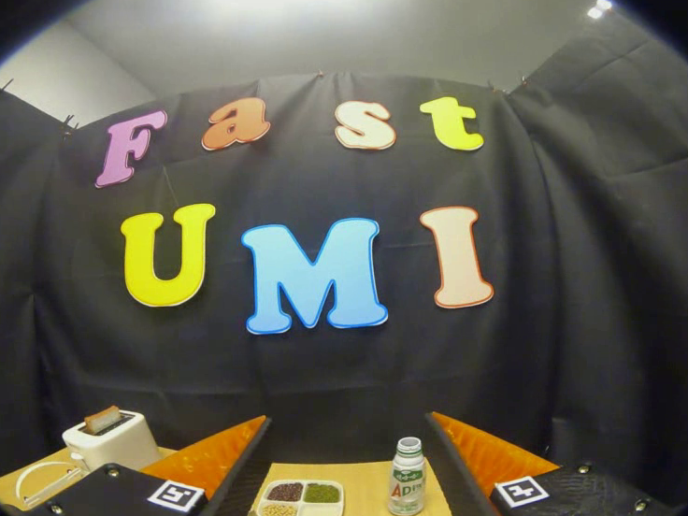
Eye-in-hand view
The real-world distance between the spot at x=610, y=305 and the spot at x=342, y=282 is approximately 705 mm.
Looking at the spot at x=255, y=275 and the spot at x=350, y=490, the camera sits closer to the spot at x=350, y=490.
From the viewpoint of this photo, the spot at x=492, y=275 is 741 mm away.
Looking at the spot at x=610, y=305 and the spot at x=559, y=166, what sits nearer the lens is the spot at x=610, y=305.
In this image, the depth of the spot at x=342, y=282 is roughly 733 mm.
